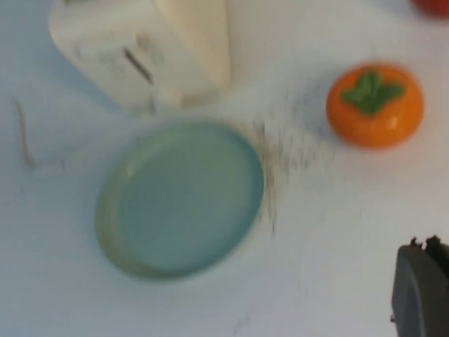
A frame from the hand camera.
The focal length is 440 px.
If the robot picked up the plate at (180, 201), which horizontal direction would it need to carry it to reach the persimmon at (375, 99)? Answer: right
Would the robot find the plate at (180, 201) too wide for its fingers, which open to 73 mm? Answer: yes
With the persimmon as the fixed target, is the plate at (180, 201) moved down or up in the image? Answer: up
